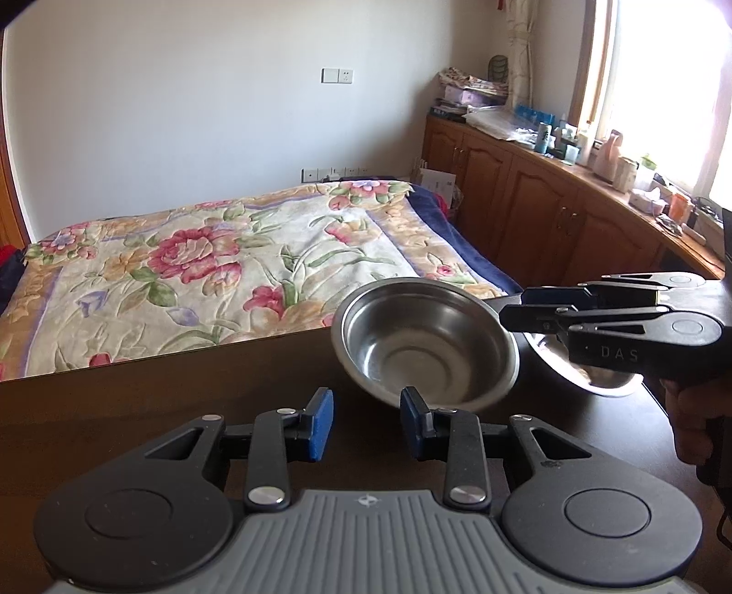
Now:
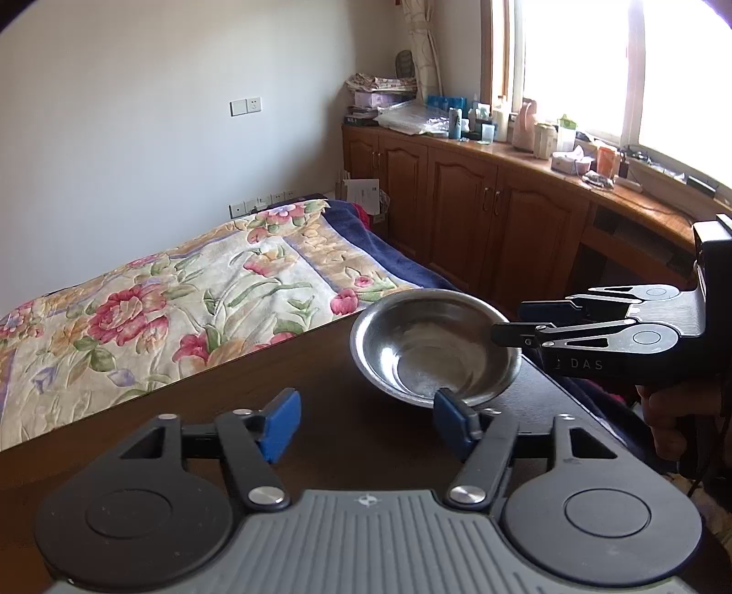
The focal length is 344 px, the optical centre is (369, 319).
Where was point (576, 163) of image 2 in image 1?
[652, 204]
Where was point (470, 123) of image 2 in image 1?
[556, 141]
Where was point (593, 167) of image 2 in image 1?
[665, 211]
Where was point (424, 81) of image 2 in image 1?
[516, 90]
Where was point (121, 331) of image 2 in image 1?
[187, 268]
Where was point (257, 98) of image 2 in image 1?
[350, 71]
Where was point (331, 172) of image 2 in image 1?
[407, 158]
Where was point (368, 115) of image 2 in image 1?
[456, 111]
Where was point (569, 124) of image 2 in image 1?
[650, 164]
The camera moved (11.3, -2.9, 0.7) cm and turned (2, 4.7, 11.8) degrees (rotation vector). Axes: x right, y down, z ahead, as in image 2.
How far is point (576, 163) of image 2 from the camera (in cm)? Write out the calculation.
Same point in image 1: (652, 204)
Lens distortion: too large to triangulate
Estimated depth ≈ 93.0 cm
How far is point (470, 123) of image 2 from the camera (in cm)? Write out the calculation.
Same point in image 1: (556, 141)
Lens distortion: too large to triangulate
Estimated depth ≈ 137.1 cm
